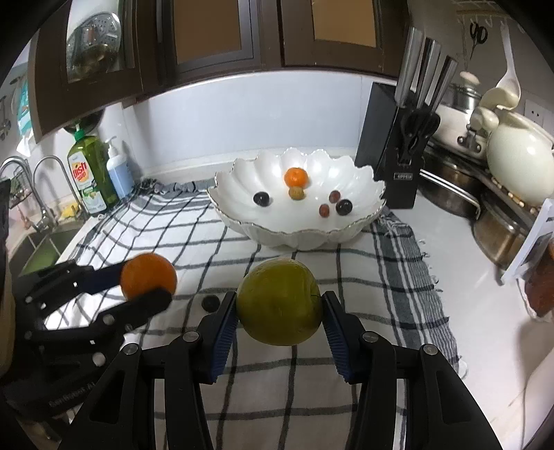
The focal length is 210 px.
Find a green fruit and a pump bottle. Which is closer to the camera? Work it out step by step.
Green fruit: at (279, 300), depth: about 9.6 cm
Pump bottle: at (119, 173), depth: about 41.1 cm
Compare the depths: 9.6 < 41.1
Closer to the camera: green fruit
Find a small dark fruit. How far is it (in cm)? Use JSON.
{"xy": [210, 303], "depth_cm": 23.0}
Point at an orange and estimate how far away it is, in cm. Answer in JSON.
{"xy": [149, 275], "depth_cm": 12.0}
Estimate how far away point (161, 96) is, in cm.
36.1
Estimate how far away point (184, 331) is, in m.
0.210
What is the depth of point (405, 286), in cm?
23.7
